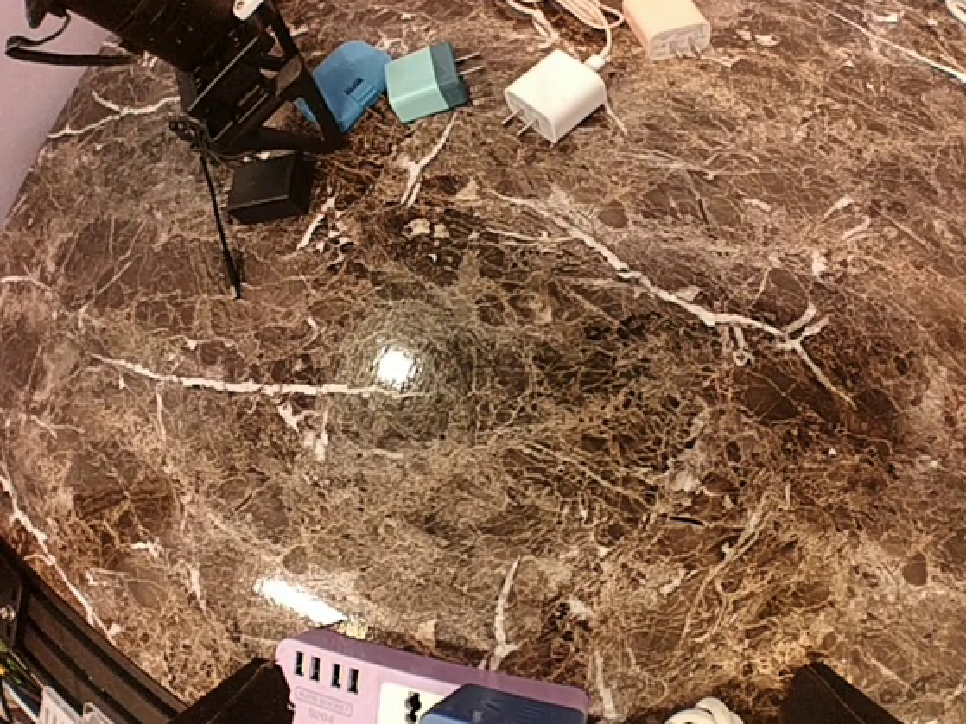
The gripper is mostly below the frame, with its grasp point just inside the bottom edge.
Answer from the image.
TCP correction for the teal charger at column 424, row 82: left: 0.069 metres; up: 0.126 metres
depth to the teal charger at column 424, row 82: 0.316 metres
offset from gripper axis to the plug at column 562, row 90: right: 0.013 metres; up: 0.116 metres
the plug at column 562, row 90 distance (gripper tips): 0.308 metres
